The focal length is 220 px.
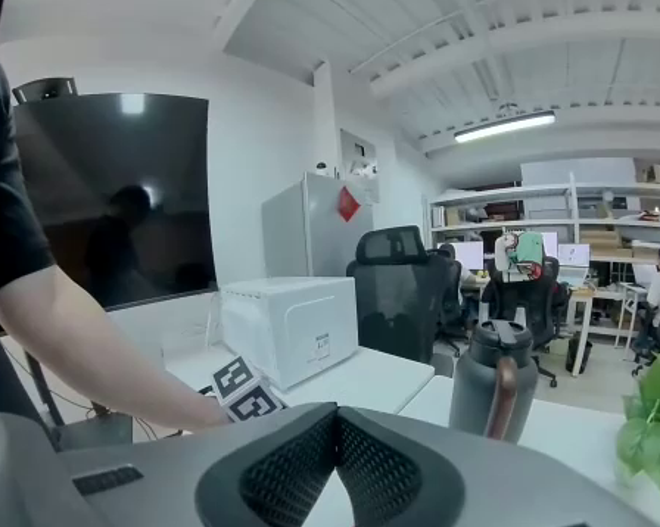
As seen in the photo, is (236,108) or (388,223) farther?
(388,223)

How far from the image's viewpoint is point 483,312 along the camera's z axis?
175.0cm

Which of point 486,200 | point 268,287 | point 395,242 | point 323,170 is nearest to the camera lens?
point 268,287

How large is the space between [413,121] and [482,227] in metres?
1.710

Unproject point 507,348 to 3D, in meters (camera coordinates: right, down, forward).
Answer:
(0.233, 0.104, 0.227)

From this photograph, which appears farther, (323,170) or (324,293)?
(323,170)

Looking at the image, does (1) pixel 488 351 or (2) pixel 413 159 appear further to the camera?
(2) pixel 413 159

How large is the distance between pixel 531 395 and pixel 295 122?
6.896ft

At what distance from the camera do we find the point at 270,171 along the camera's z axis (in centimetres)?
156.6

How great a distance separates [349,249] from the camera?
1.262 m

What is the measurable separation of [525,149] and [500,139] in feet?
1.334

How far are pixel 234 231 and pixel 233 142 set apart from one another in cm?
63.0

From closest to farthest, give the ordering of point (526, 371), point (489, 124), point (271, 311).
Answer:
point (526, 371), point (271, 311), point (489, 124)

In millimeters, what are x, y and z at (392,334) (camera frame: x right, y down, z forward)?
(294, 332, 980)

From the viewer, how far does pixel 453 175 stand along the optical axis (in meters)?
3.612

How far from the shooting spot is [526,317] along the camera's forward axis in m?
1.245

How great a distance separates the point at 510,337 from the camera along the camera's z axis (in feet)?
0.755

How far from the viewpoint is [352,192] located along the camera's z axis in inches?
50.26

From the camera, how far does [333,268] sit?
3.915 feet

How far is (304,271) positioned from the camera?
1.168 metres

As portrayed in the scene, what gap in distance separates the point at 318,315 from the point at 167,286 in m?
0.495

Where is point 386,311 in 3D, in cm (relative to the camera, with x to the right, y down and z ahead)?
(27.1, 22.5, 101.8)

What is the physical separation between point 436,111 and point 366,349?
312.1 cm
